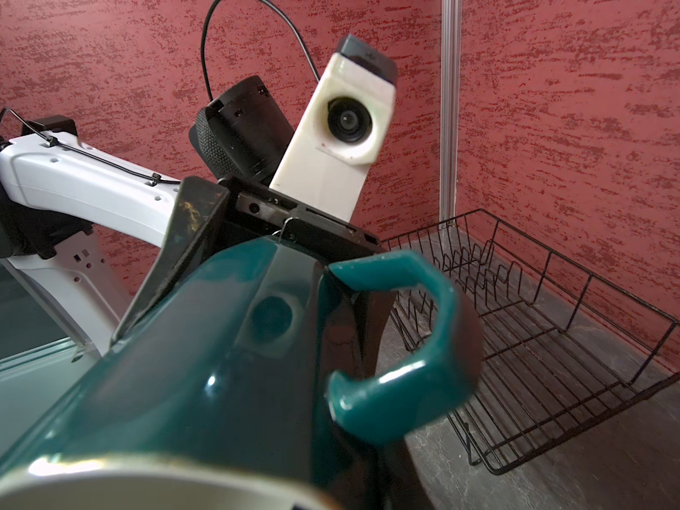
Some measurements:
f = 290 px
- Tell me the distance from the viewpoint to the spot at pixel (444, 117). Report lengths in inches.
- Its depth is about 30 inches.
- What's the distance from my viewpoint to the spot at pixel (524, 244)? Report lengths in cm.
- The camera is 65 centimetres from the spot at pixel (524, 244).
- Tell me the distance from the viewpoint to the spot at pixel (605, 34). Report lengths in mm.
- Estimated at 384 millimetres.
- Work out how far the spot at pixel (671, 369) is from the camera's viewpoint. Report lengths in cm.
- 42 centimetres, roughly.
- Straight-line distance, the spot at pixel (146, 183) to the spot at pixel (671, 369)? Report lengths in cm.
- That's roughly 75 centimetres.
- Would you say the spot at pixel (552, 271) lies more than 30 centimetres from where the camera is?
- Yes.
